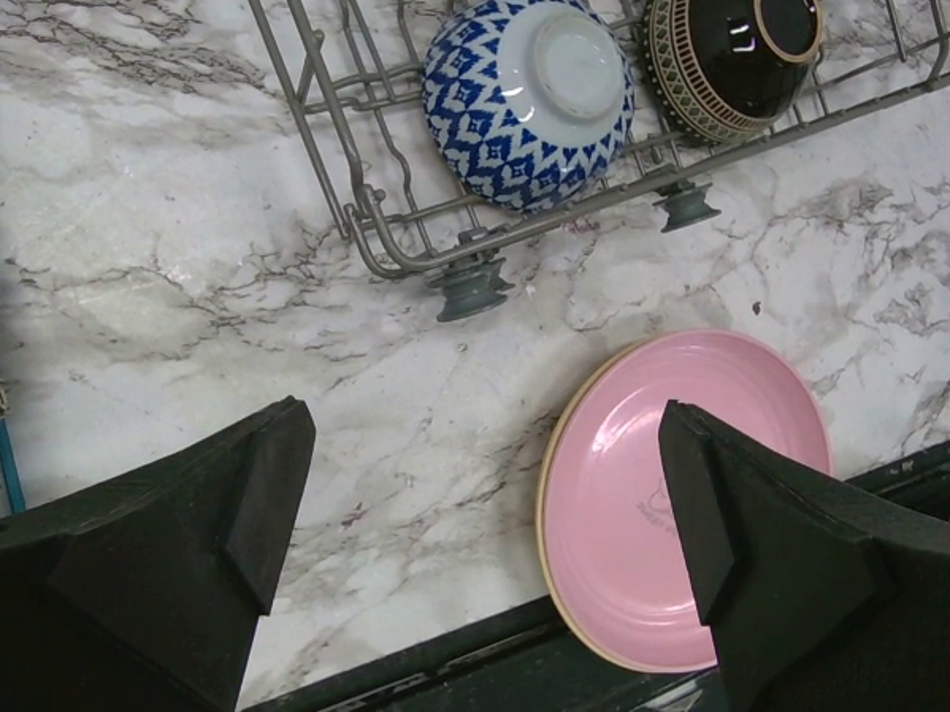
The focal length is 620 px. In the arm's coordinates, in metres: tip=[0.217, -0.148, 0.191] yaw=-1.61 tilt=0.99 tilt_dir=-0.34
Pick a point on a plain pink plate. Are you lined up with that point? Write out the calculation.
Plain pink plate: at (619, 581)
Going straight down, the gripper lands at: (352, 391)
Error right in the image: about 0.155 m
Error up in the image: about -0.113 m
Image right, in the arm's axes = (cos(yaw), sin(yaw)) = (cos(-1.61), sin(-1.61)) = (-0.039, -0.999)
Image up, in the arm's axes = (-sin(yaw), cos(yaw)) = (0.999, -0.039)
Move = error right * image right + error up * image up = 0.155 * (-0.039, -0.999) + (-0.113) * (0.999, -0.039) = (-0.119, -0.150) m
Target = tip + move = (0.217, -0.148) + (-0.119, -0.150) = (0.098, -0.298) m
Length of the move = sqrt((-0.119)^2 + (-0.150)^2) = 0.191 m
Lined up (within 0.02 m)? 0.191 >= 0.02, so no
